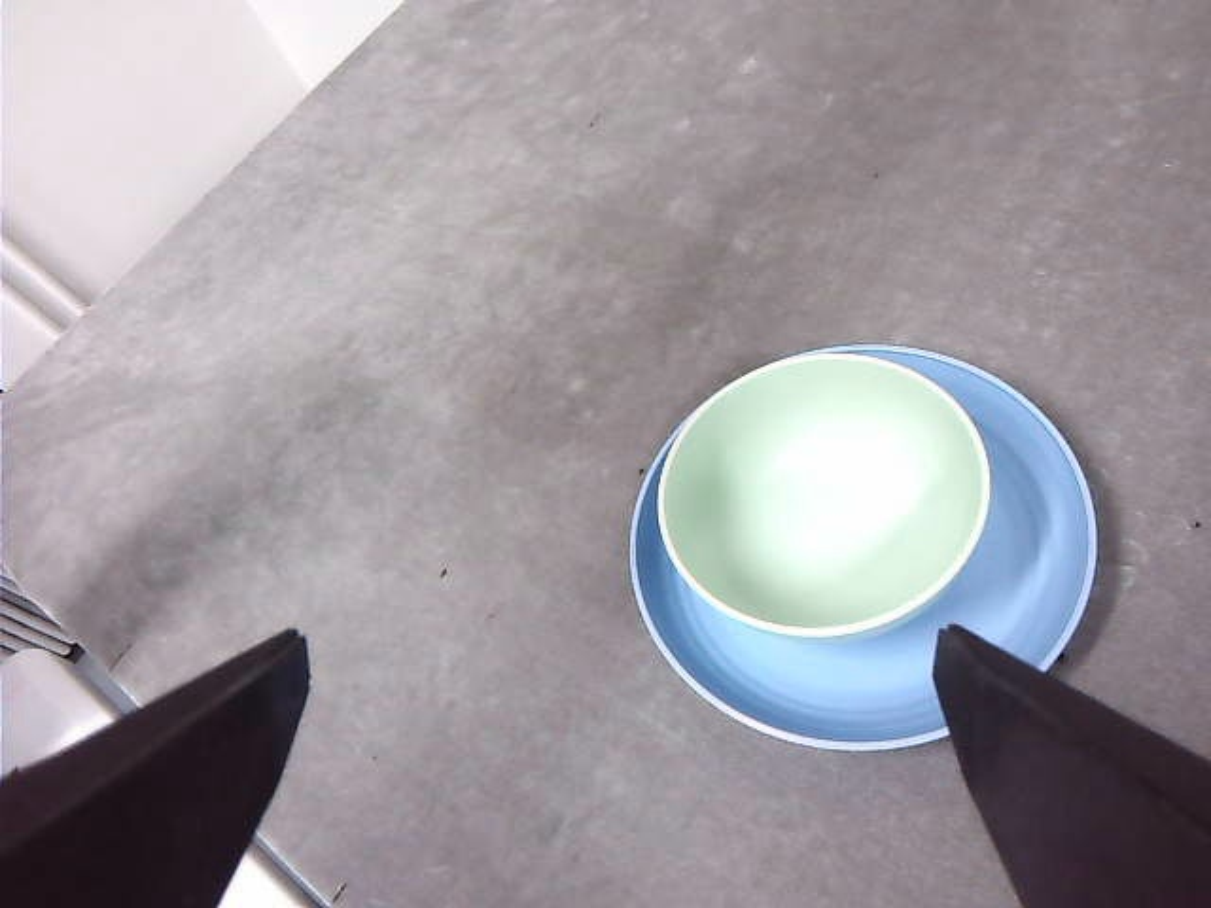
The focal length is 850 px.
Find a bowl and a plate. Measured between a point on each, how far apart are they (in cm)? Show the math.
Bowl: pixel (824, 492), depth ≈ 42.4 cm
Plate: pixel (1045, 570), depth ≈ 36.5 cm
Offset across the image ≈ 8.5 cm
Depth offset = 42.4 − 36.5 = 5.9 cm
Total distance = √(offset across the image² + depth offset²) = √(8.5² + 5.9²) = 10.3 cm
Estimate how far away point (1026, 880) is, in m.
0.100
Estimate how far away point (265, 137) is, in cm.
81.9
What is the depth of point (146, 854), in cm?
8.8
